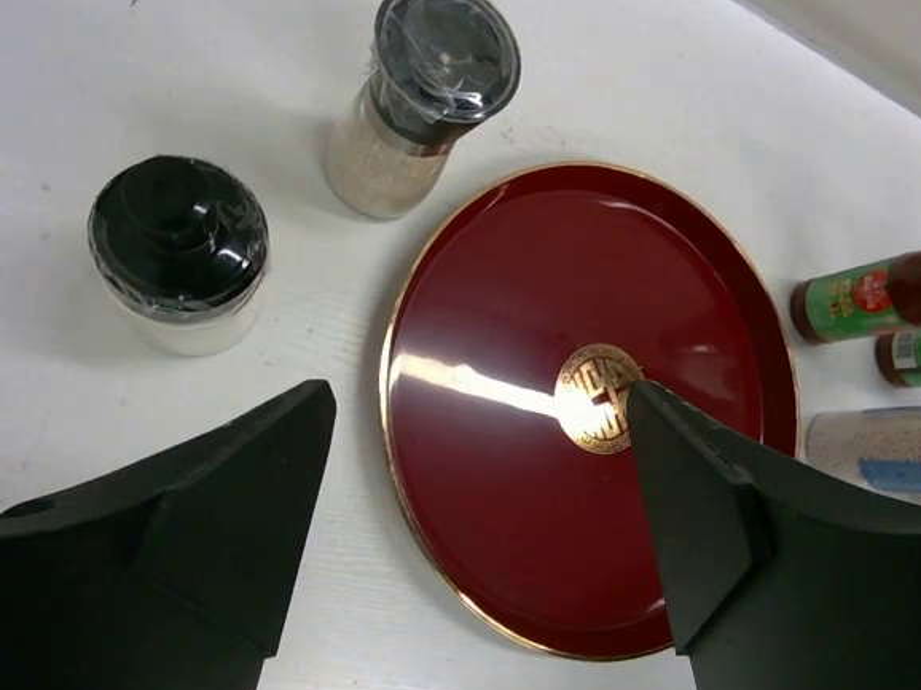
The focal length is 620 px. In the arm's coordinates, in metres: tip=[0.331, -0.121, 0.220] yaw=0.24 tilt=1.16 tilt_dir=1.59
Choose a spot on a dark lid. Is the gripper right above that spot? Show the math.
Dark lid: at (179, 233)
Going straight down, the gripper lands at: (316, 437)
Error right in the image ≈ -0.071 m
Error up in the image ≈ 0.060 m
Image right, in the arm's axes = (cos(yaw), sin(yaw)) = (cos(0.24), sin(0.24)) = (0.971, 0.238)
Image up, in the arm's axes = (-sin(yaw), cos(yaw)) = (-0.238, 0.971)
Move = error right · image right + error up · image up = -0.071 · (0.971, 0.238) + 0.060 · (-0.238, 0.971) = (-0.083, 0.041) m
Target = tip + move = (0.331, -0.121) + (-0.083, 0.041) = (0.248, -0.080) m
Distance to move = √((-0.083)² + 0.041²) = 0.093 m
Lined up (within 0.02 m)? 0.093 ≥ 0.02, so no
